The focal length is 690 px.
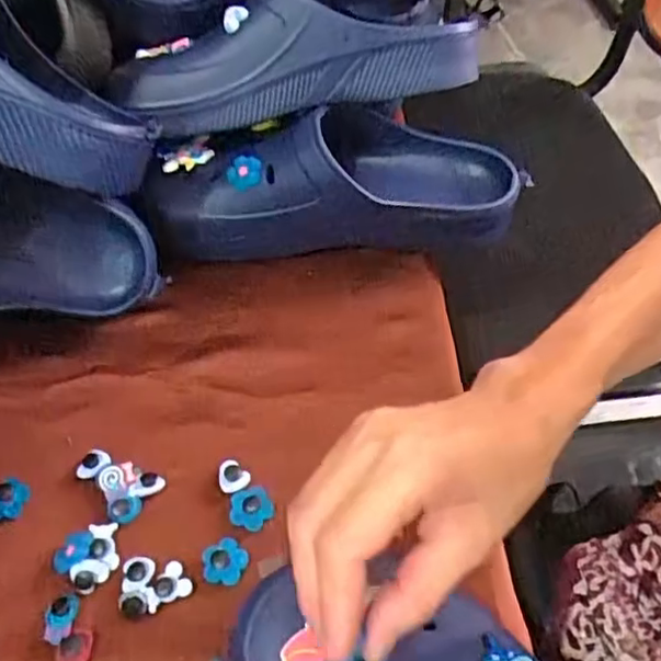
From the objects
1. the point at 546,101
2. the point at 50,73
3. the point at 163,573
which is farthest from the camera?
the point at 546,101

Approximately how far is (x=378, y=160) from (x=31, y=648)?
402 mm

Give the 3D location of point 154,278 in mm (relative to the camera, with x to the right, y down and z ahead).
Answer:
(-124, -36, 485)

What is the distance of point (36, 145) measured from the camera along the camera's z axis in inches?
15.06

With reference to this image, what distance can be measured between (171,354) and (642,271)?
0.981 feet

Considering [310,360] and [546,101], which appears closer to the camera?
[310,360]

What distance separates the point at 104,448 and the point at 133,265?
0.126 metres

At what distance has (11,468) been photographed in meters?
0.429

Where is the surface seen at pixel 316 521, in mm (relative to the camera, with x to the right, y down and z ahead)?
(-5, 70, 254)

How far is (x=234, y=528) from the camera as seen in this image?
15.71 inches

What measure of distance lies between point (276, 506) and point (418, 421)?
0.533 feet

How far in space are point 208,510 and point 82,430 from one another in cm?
10.4

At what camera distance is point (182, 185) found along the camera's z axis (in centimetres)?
48.8

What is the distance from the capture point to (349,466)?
10.27 inches

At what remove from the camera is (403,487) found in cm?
24.6

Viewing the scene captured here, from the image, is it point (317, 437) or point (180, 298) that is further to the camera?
point (180, 298)

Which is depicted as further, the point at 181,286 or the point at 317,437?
the point at 181,286

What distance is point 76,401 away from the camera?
0.459m

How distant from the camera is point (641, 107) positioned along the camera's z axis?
1643 mm

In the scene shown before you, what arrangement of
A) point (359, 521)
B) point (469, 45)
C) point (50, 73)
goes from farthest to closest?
point (469, 45) → point (50, 73) → point (359, 521)

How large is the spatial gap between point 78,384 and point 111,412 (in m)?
0.034

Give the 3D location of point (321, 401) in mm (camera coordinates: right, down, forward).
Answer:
(-6, 46, 450)

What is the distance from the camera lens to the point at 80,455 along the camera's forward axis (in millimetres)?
436
